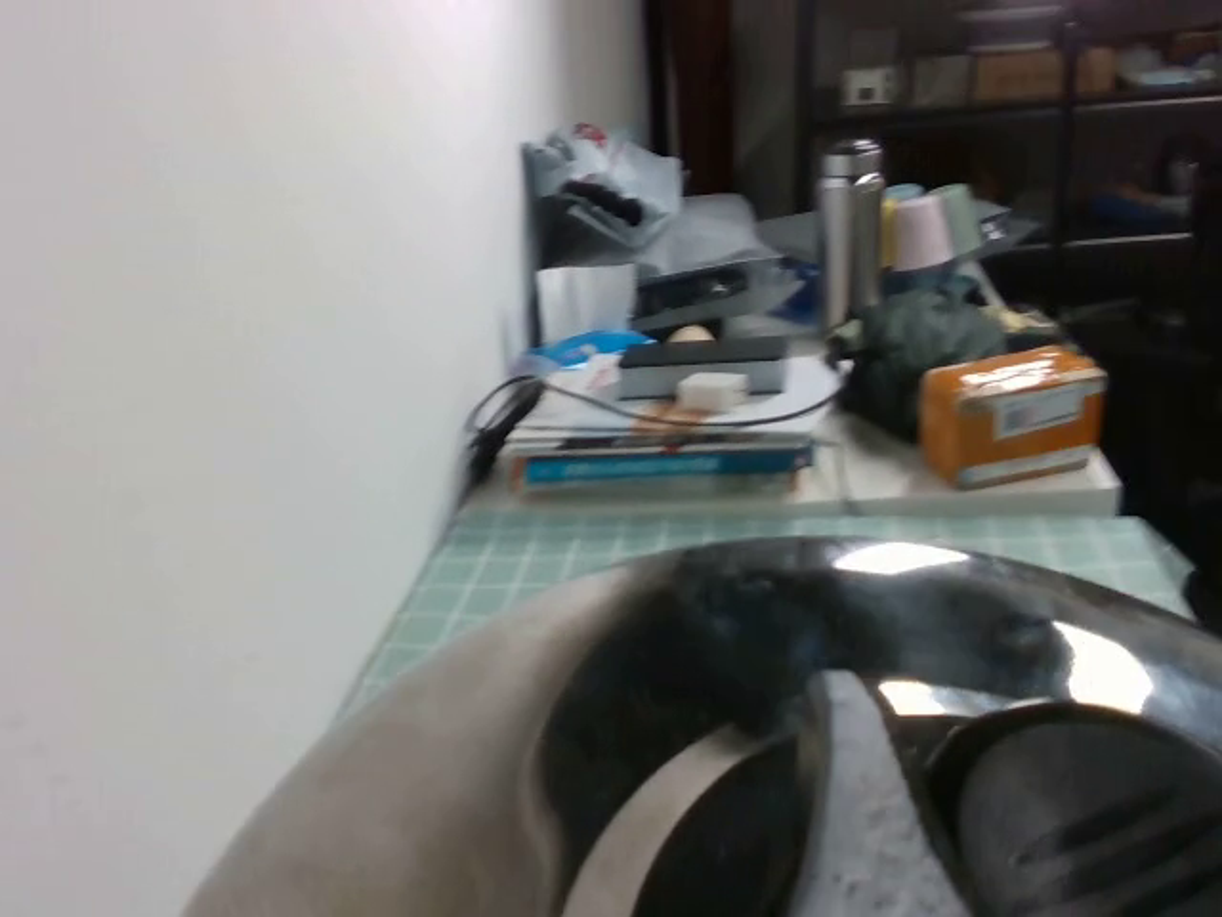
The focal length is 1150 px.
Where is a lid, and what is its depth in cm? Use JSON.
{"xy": [854, 157], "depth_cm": 183.1}
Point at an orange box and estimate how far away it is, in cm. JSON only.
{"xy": [1007, 419], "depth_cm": 107.4}
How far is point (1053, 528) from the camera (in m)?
1.02
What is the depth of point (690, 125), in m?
3.31
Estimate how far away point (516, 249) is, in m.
1.49
